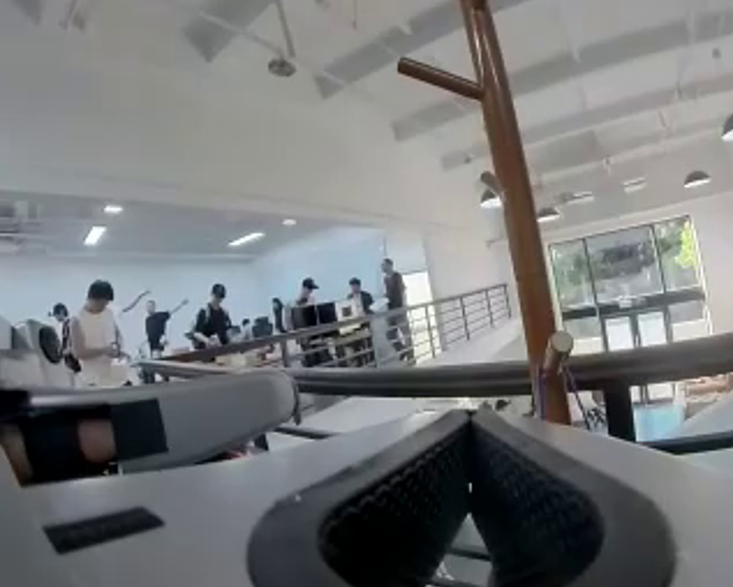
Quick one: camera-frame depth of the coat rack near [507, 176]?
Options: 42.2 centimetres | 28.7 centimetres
28.7 centimetres

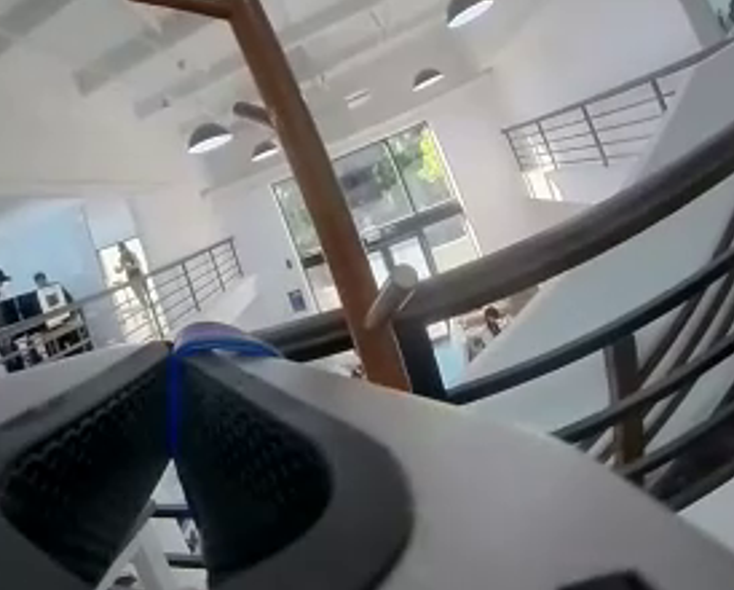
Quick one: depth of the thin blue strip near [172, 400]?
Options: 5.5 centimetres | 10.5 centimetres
10.5 centimetres

